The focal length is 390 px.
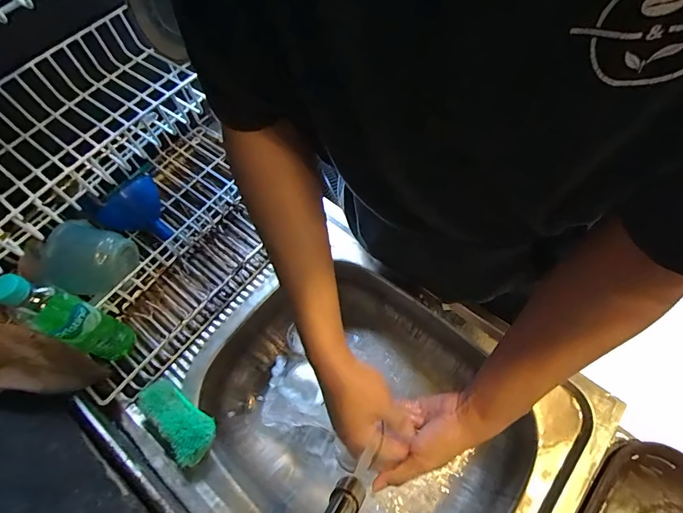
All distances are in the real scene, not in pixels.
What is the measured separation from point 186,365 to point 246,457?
0.185 meters

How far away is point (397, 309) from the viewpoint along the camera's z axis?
2.300 feet

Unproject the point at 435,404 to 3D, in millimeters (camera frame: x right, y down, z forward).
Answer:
(118, 186, 481)

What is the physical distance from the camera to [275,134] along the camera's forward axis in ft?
1.194

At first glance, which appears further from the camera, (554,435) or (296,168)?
(554,435)

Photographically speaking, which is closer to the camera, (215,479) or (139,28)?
(215,479)

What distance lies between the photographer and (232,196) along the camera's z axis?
2.267 feet

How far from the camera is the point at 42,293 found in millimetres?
466

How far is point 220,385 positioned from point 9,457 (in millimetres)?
293

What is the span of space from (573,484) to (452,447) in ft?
0.710

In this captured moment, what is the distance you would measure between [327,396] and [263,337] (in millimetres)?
305

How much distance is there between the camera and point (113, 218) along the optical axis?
0.623 metres

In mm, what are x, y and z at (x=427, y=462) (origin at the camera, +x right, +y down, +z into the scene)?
(94, 224, 420)

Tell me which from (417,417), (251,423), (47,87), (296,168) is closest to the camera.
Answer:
(296,168)

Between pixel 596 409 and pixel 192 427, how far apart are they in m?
0.559

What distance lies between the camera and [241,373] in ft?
2.208

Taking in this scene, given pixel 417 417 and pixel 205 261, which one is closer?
pixel 417 417

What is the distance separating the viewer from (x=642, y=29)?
164mm

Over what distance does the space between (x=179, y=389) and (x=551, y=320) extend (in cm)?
50.6

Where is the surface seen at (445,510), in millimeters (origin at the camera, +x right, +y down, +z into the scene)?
(160, 388, 588)

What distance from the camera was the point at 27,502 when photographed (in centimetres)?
34.2

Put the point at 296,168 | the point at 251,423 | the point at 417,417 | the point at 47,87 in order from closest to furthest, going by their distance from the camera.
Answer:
1. the point at 296,168
2. the point at 417,417
3. the point at 47,87
4. the point at 251,423

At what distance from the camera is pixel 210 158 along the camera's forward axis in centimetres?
77.6
